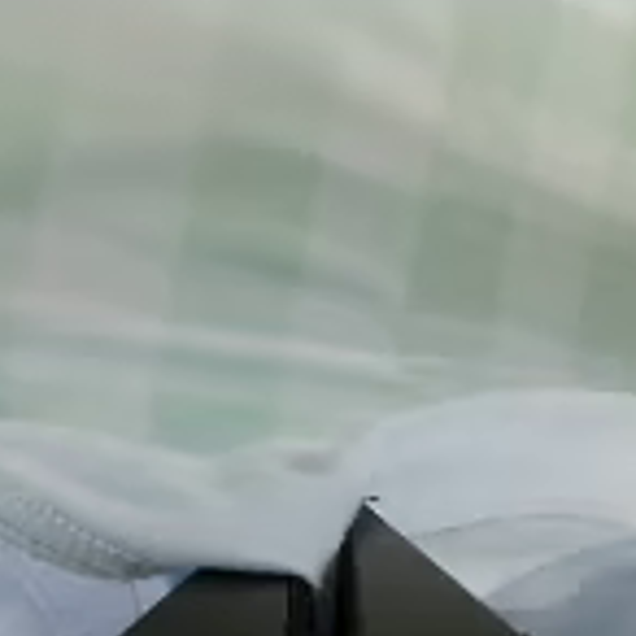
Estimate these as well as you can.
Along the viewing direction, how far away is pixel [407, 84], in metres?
0.316 m.

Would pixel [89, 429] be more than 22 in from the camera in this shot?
No.

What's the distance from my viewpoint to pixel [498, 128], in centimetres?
33.7 cm.

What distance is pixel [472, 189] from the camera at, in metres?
0.333 m.

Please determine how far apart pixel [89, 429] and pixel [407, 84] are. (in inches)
5.4 in.

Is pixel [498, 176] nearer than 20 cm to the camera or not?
No.

